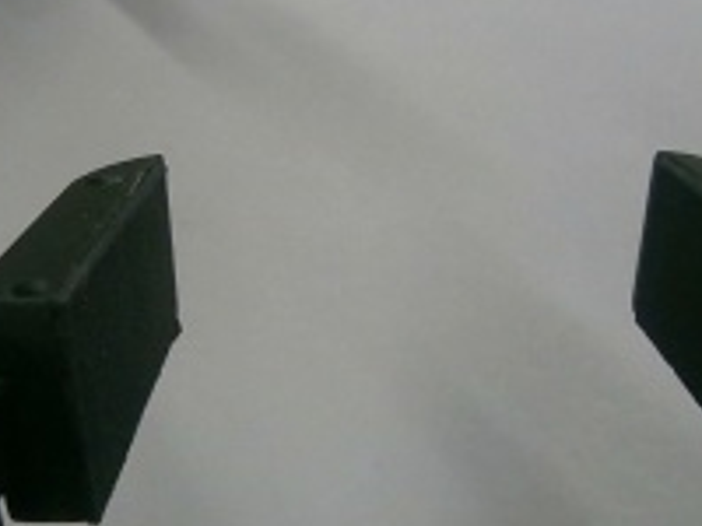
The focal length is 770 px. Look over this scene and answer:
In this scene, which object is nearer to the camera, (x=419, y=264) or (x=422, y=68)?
(x=419, y=264)

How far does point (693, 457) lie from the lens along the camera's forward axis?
151 millimetres

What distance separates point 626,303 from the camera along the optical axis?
0.174 meters

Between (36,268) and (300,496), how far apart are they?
107 millimetres

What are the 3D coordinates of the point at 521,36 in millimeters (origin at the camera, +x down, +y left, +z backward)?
(-70, -53, -232)

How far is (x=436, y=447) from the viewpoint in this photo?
0.167 meters

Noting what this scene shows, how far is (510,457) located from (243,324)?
0.076 meters

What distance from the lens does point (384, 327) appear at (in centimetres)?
18.7

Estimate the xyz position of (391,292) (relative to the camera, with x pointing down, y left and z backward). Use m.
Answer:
(0.007, -0.010, -0.192)

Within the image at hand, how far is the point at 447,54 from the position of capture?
235 millimetres

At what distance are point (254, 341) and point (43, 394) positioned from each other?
0.395ft

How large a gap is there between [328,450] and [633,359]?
7.0 cm

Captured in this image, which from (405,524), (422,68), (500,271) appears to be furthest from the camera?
(422,68)

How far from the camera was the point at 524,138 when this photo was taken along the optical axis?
8.19 inches

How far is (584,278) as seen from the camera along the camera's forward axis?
180mm

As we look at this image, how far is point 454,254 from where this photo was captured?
0.193 metres

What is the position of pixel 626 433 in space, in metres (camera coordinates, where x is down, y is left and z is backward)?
(0.035, -0.056, -0.158)

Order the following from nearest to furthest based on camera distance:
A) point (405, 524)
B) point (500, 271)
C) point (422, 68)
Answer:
point (405, 524) → point (500, 271) → point (422, 68)

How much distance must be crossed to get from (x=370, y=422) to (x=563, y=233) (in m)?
0.066

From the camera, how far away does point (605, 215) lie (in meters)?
0.188

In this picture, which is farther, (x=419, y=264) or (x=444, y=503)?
(x=419, y=264)

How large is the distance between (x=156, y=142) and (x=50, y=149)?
0.042 m

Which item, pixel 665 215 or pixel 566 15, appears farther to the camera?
pixel 566 15
